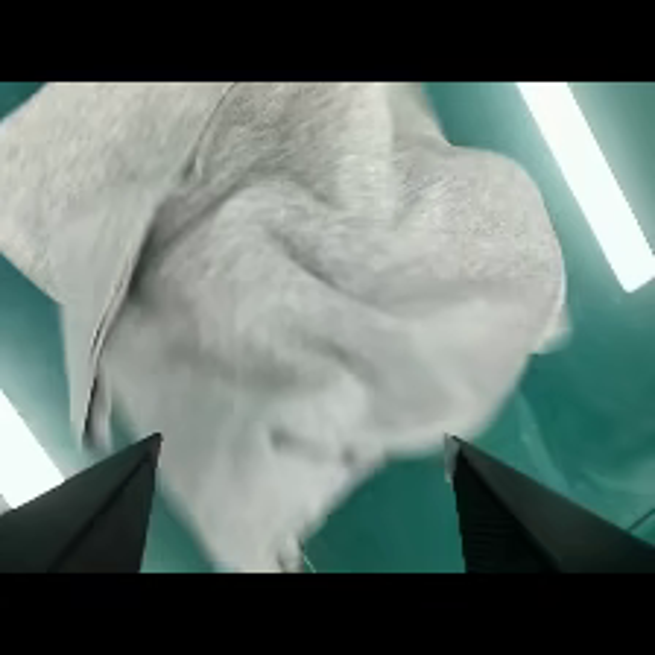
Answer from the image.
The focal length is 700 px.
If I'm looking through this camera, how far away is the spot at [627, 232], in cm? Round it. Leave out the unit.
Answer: 45
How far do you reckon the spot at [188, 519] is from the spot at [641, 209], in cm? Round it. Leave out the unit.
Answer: 34
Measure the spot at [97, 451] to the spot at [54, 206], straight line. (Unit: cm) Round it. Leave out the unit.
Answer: 13
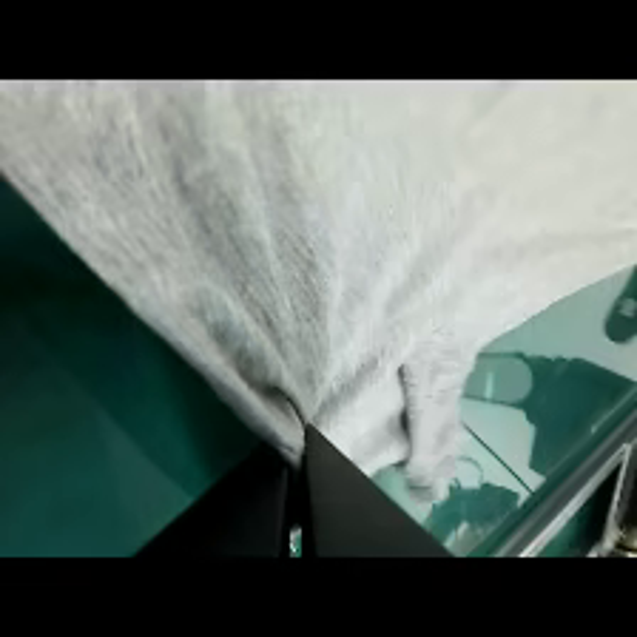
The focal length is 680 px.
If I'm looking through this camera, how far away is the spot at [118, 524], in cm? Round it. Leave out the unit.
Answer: 24
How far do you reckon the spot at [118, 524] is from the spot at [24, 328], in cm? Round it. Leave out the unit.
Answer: 9
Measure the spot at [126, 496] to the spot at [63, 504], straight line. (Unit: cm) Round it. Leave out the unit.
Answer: 2
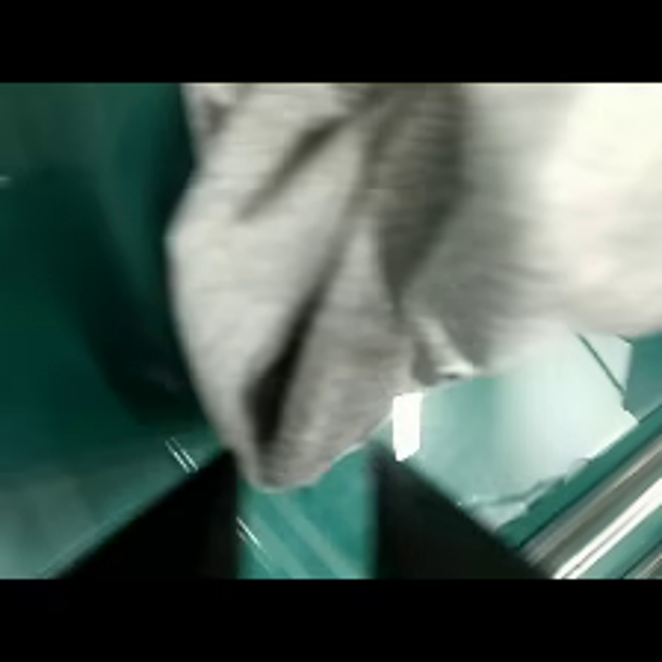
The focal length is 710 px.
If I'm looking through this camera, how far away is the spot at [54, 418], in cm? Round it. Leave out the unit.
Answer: 15
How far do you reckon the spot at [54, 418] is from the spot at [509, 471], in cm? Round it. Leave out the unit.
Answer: 20
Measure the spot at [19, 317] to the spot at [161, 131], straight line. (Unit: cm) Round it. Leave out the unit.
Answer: 5
